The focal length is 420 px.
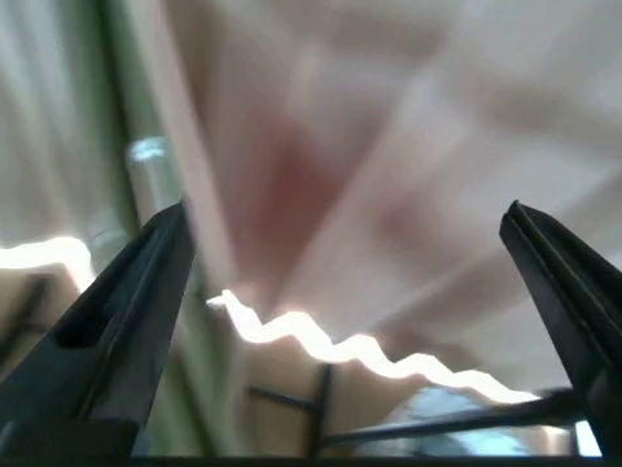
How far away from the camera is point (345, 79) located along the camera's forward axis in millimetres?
442

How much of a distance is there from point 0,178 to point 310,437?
83.4 cm

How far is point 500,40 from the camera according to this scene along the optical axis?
37.7 centimetres

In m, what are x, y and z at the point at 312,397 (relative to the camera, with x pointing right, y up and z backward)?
(0.006, -0.413, -1.059)

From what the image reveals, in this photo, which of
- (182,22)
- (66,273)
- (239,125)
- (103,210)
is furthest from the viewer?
(66,273)

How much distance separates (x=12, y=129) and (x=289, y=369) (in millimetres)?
781

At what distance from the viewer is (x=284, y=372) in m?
1.065

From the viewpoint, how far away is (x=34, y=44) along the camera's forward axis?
0.447 meters

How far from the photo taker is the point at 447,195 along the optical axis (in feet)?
1.869

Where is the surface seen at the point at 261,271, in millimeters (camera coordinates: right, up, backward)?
(-101, -79, -876)

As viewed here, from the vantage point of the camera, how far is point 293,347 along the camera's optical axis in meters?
1.098

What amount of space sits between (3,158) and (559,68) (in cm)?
72.7

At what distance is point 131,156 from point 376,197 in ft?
1.132

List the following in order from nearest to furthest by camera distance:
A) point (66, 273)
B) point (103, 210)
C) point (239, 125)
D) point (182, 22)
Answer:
point (182, 22)
point (239, 125)
point (103, 210)
point (66, 273)

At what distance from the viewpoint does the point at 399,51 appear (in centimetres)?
40.2

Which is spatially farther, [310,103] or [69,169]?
[69,169]

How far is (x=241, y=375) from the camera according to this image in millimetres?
1033

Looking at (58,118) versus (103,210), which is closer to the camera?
(58,118)

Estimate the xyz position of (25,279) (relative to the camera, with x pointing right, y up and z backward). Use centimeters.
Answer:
(-64.4, -10.4, -96.2)

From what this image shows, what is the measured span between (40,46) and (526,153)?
1.797 feet

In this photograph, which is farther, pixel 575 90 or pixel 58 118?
pixel 58 118

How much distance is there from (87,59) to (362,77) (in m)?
0.288

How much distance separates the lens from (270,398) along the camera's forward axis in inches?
40.55
